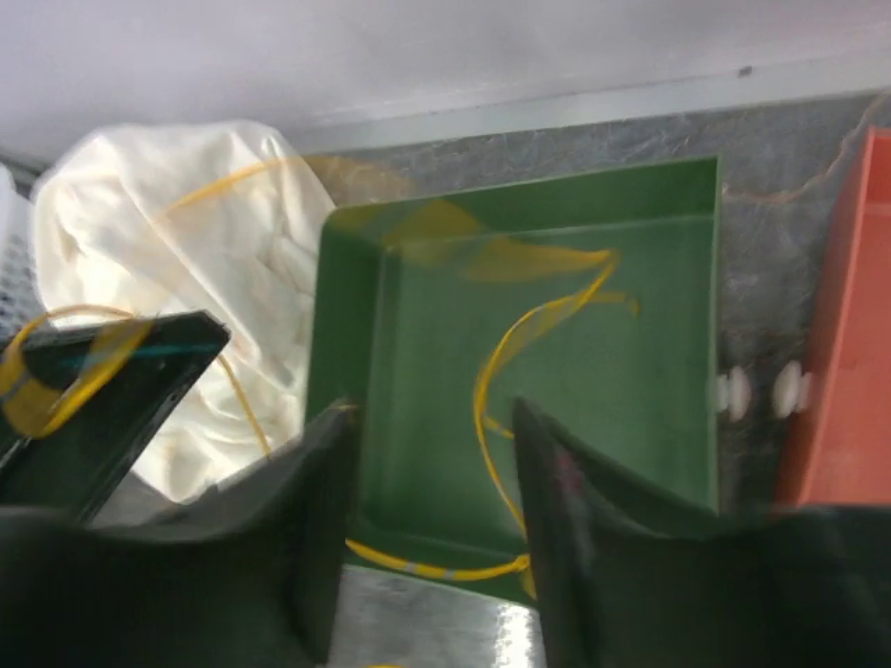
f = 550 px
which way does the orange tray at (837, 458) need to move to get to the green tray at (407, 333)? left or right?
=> Left
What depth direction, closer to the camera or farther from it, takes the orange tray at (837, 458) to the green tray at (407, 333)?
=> Farther
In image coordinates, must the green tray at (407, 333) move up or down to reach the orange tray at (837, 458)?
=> Down
